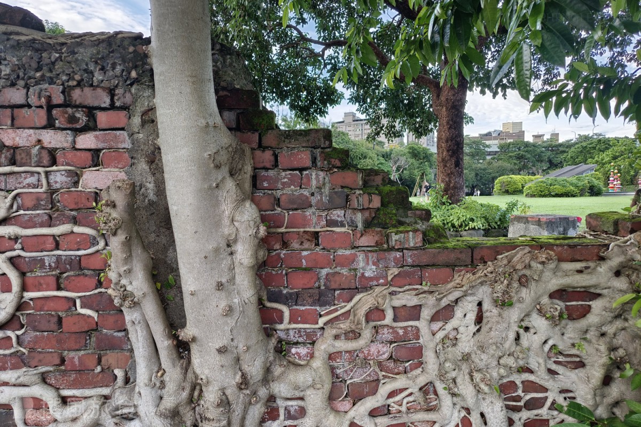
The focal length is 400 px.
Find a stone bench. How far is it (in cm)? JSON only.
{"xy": [542, 224], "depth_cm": 404.7}
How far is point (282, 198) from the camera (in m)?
2.04
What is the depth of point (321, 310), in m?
2.05
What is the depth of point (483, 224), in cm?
479.6
